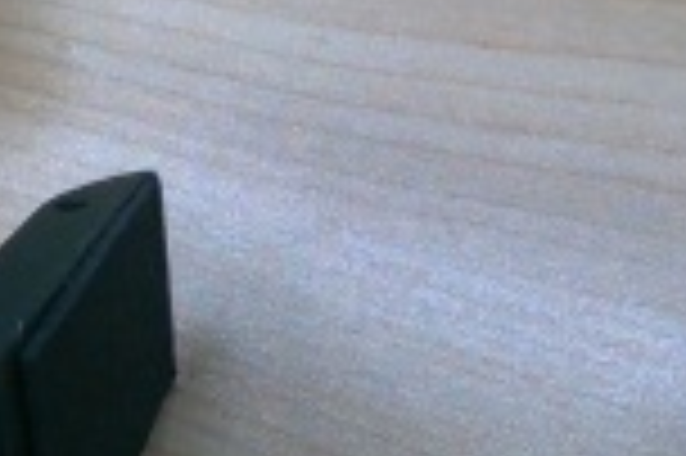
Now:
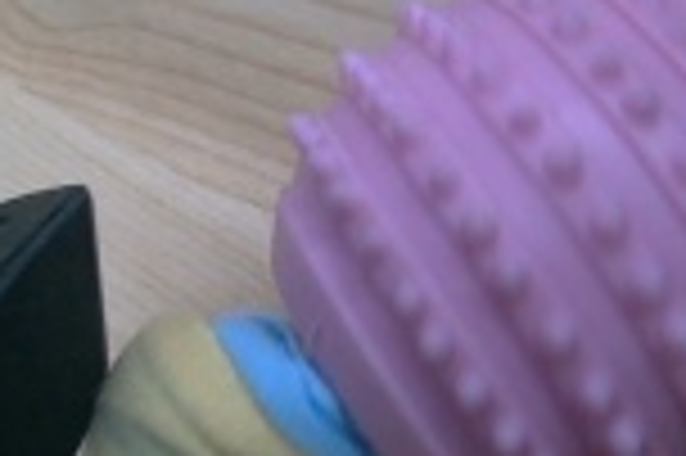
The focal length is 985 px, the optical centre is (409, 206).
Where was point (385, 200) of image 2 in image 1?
out of view
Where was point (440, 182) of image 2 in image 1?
out of view
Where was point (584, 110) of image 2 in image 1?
out of view
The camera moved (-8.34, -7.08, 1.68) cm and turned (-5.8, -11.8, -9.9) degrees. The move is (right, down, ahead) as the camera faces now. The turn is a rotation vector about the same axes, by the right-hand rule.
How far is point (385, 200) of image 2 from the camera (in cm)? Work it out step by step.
Match in image 1: out of view, so can't triangulate
Depth by eye ≈ 7.3 cm
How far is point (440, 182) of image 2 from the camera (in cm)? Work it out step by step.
Match in image 1: out of view, so can't triangulate
Depth by eye ≈ 7.1 cm
